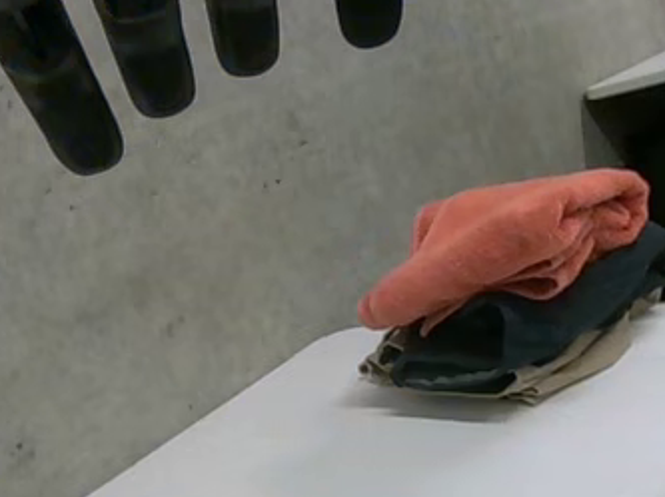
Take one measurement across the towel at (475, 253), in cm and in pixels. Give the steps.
True span: about 22.9 cm
Edge pixels: (382, 279), (646, 206)
Span in the image = sqrt((646 - 382)^2 + (279 - 206)^2) = 274 px
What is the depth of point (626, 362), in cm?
67.4
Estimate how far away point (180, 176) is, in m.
0.876
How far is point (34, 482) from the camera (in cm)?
72.8
